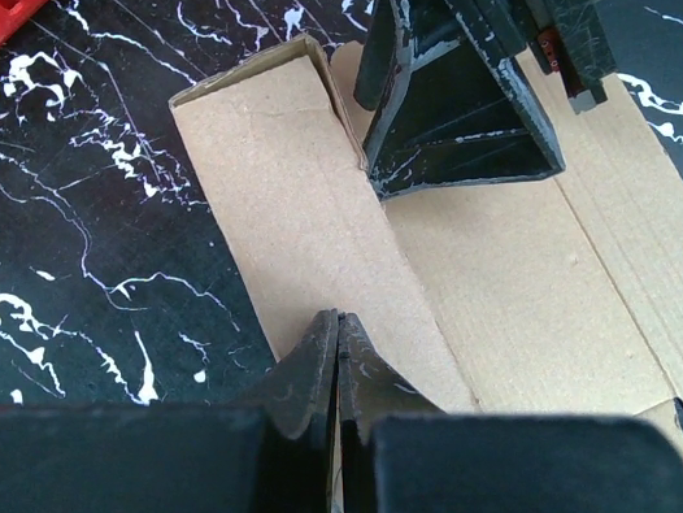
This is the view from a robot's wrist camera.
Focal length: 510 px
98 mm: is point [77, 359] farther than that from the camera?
Yes

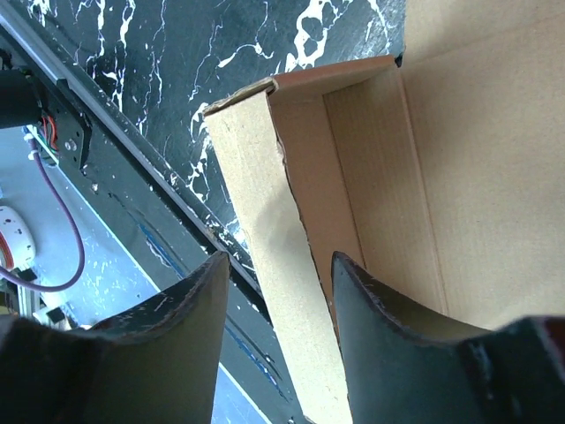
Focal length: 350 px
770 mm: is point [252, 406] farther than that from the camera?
No

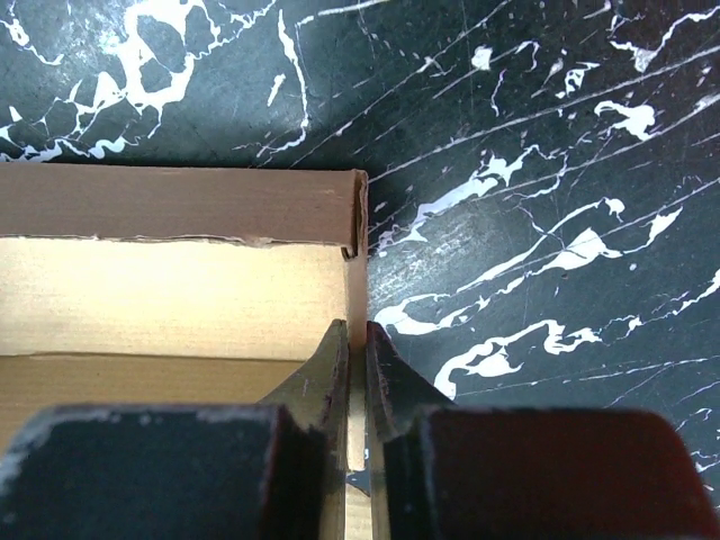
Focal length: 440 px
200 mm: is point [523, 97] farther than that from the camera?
No

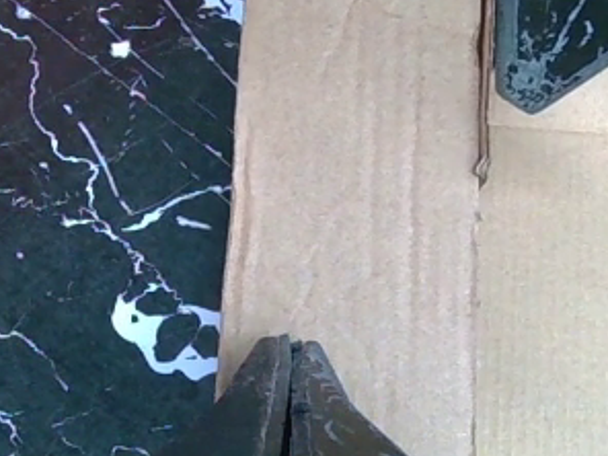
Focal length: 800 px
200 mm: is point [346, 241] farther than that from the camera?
No

